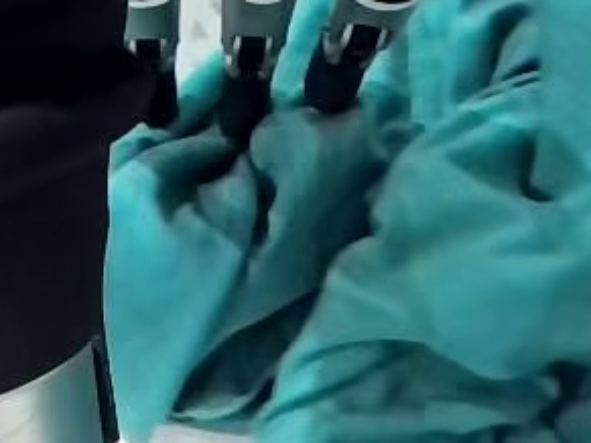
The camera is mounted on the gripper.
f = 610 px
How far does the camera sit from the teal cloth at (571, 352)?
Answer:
13.6 cm
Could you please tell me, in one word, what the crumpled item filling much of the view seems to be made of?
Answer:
Fabric
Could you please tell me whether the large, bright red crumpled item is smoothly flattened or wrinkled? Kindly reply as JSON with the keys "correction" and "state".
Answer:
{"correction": "The large crumpled item is teal, not bright red.", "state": "wrinkled"}
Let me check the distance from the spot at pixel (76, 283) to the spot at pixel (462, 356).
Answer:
9.5 cm
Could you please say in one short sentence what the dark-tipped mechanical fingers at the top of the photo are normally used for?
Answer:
They are normally used for gripping and holding objects.
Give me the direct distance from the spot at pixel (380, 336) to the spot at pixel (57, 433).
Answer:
9.4 cm
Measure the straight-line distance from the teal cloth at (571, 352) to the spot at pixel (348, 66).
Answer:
7.3 cm
